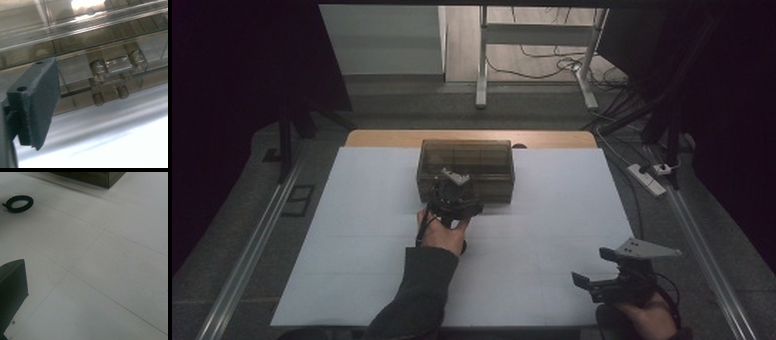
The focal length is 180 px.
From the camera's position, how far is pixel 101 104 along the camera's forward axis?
177 mm

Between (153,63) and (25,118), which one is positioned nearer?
(25,118)

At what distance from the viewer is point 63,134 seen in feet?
0.600

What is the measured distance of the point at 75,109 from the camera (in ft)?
0.635

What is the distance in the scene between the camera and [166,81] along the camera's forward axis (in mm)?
196

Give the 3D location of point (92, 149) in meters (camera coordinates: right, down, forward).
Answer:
(0.008, 0.062, 0.172)

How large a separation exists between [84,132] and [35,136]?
101mm

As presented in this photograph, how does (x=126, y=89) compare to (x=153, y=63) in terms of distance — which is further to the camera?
(x=126, y=89)

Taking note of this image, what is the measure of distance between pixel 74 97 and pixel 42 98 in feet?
0.280

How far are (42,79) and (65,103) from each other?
0.310ft

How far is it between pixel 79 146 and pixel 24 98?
112 mm

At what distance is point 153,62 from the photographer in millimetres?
158

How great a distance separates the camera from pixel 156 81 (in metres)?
0.188

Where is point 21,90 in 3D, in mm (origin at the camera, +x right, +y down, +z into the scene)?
(-26, 3, 83)

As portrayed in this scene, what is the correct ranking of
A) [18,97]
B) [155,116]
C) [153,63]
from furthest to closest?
[155,116] → [153,63] → [18,97]

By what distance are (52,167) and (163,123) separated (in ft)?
0.370

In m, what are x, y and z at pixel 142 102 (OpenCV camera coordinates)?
(0.063, 0.020, 0.189)

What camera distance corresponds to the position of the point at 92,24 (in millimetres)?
113

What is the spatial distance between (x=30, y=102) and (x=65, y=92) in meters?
0.087

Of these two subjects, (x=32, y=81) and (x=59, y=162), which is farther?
(x=59, y=162)

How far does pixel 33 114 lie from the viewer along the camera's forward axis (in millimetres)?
82

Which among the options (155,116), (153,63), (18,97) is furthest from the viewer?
(155,116)

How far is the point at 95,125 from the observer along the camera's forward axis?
7.21 inches
